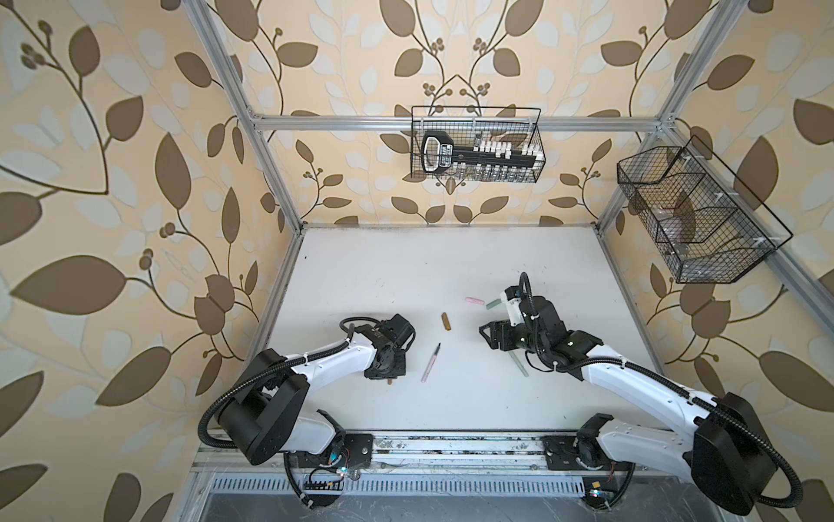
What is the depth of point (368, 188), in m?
1.126
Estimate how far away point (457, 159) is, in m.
0.864
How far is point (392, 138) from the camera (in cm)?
98.4
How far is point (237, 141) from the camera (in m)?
0.911
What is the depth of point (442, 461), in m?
0.742
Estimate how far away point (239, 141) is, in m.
0.925
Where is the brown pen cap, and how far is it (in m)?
(447, 324), 0.961 m
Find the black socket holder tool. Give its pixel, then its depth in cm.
(482, 160), 85.5 cm
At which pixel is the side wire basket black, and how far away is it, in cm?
(670, 189), 87.0 cm
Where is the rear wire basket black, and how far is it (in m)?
(450, 143), 0.828 m
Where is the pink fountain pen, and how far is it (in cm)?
(430, 365), 88.3 cm
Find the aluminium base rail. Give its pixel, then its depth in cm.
(404, 464), 73.8 cm
